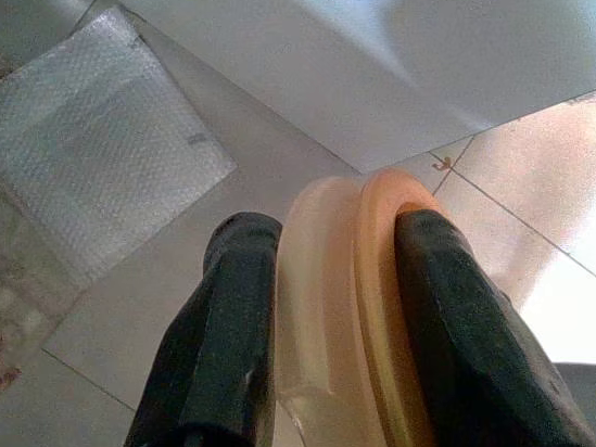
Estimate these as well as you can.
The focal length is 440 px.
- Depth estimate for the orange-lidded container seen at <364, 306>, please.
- 7 centimeters
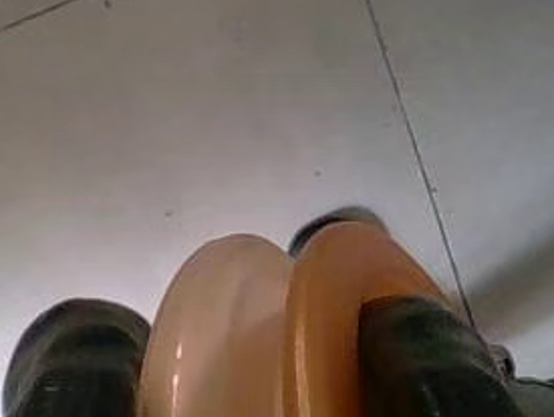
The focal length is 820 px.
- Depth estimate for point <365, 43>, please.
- 62 centimeters
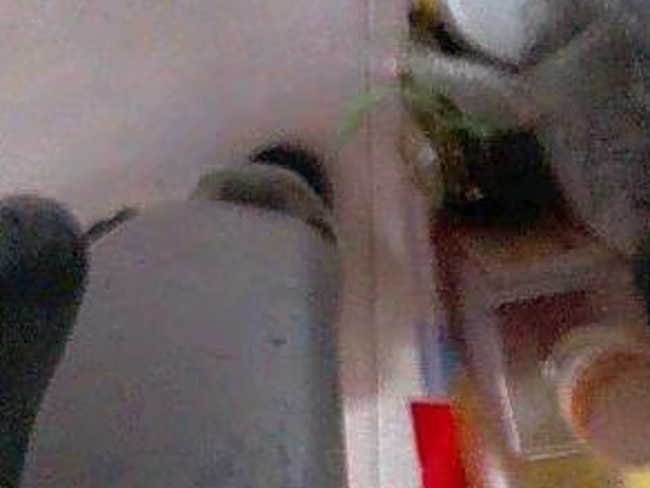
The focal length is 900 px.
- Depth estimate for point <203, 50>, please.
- 59 centimeters
